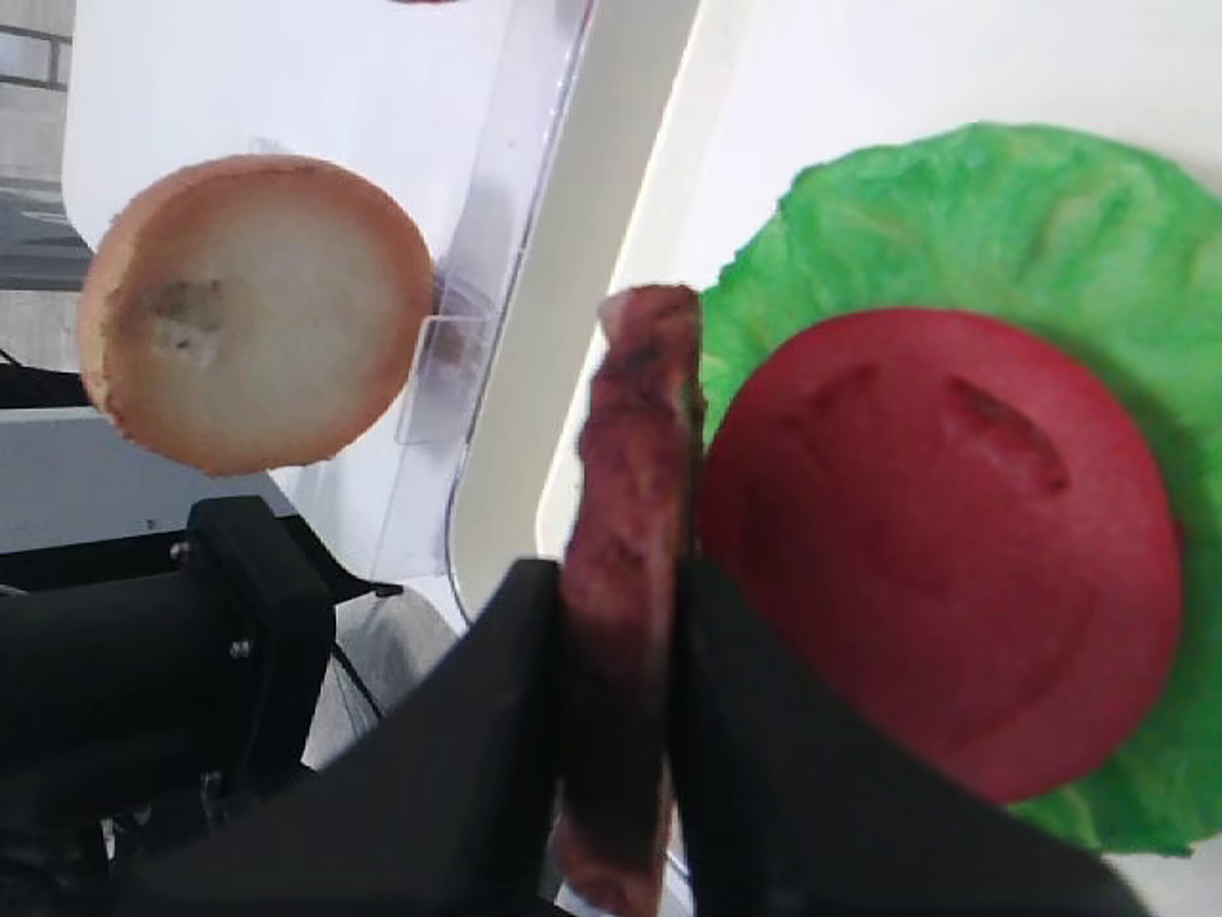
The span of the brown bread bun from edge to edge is 91 millimetres.
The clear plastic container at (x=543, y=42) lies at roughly 260 millimetres from the camera.
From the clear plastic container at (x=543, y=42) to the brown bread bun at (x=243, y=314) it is 110 millimetres.
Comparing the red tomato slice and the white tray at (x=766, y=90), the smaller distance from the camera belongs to the red tomato slice.
